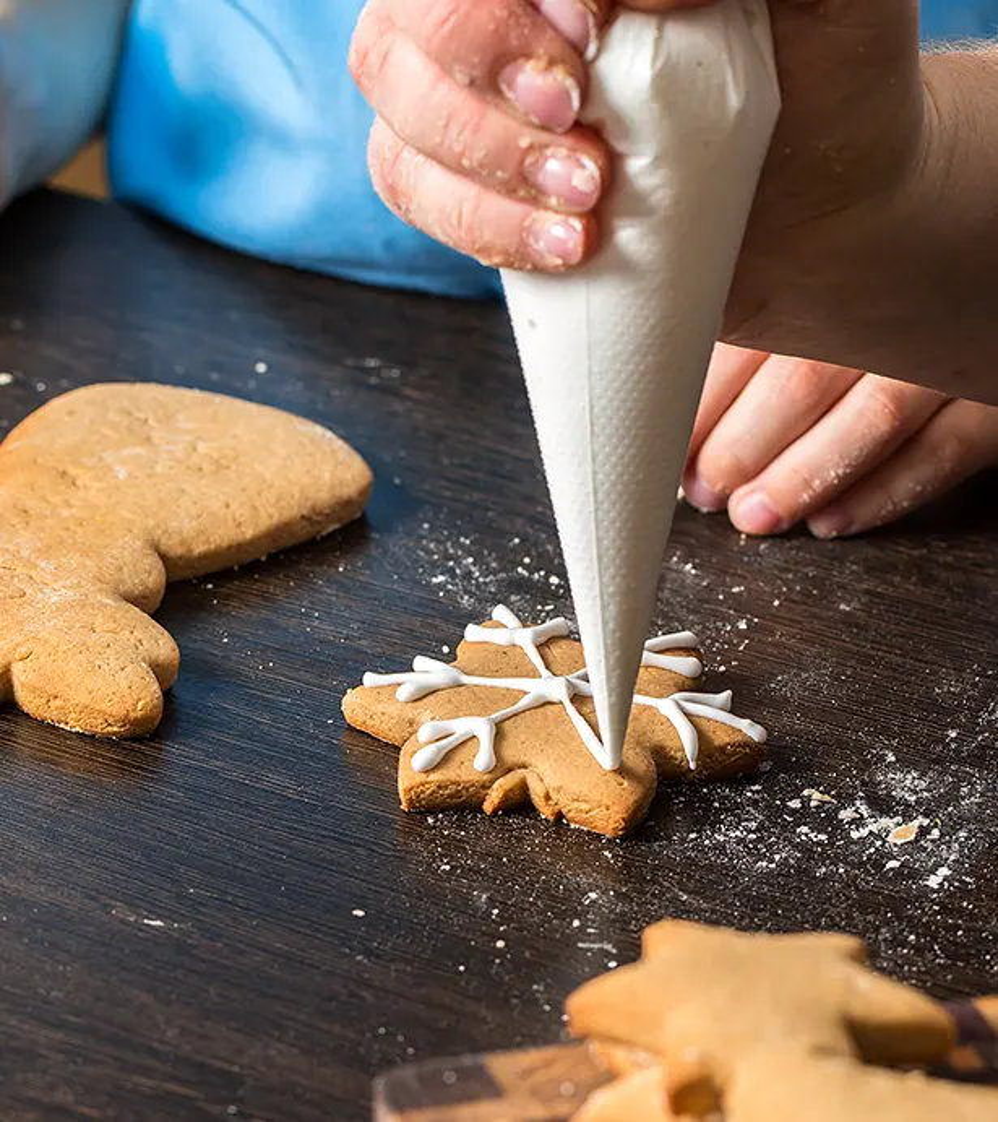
Need the farther of the spot at pixel (980,494) and the spot at pixel (888,794) from the camera. Answer in JSON.
Answer:
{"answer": "spot at pixel (980,494)"}
Calculate the distance from the baked cookie at (547,728) to the spot at pixel (954,723). Use metres. Answer in JSON.
Answer:
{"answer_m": 0.091}
What's the distance to the baked cookie at (547,728) from the camera position? Use metres. Answer in JSON.
Answer:
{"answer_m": 0.514}
